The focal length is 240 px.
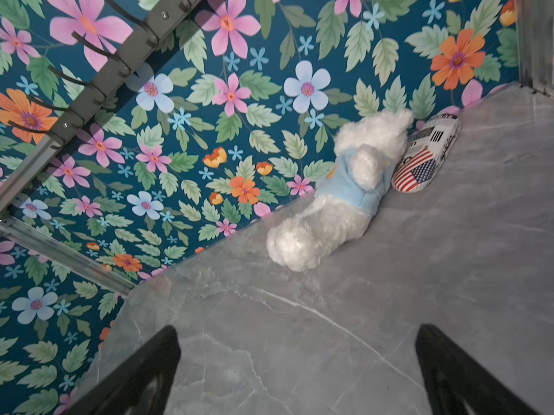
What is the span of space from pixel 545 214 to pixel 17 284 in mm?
1074

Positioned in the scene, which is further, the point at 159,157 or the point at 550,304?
the point at 159,157

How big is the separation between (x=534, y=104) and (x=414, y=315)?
1.158ft

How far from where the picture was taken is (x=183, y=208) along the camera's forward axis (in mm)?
641

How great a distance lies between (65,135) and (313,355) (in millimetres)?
597

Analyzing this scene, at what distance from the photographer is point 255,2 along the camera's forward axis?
37.2 centimetres

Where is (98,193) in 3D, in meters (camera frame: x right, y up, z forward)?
(-0.443, 0.033, 0.634)

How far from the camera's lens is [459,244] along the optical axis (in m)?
0.29

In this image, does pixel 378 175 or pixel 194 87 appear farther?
pixel 194 87

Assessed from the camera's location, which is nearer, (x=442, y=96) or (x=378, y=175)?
(x=378, y=175)

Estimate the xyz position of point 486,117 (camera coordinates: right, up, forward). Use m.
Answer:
(0.346, 0.139, 0.377)

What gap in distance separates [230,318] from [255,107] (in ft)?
1.23

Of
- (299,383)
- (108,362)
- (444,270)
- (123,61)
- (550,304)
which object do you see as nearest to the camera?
(550,304)

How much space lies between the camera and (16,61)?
1.509 feet

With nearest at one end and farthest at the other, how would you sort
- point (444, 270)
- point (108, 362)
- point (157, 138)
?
point (444, 270) → point (157, 138) → point (108, 362)

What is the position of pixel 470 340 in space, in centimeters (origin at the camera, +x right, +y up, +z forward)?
(19.1, -12.3, 23.3)

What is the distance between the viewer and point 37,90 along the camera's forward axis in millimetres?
489

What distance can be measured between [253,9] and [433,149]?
1.148 ft

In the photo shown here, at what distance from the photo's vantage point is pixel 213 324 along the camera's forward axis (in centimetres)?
48.6

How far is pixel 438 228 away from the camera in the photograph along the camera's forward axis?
1.045 feet

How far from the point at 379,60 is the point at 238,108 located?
266 millimetres

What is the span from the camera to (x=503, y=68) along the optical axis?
39.0 cm

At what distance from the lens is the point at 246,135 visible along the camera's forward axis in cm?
50.8
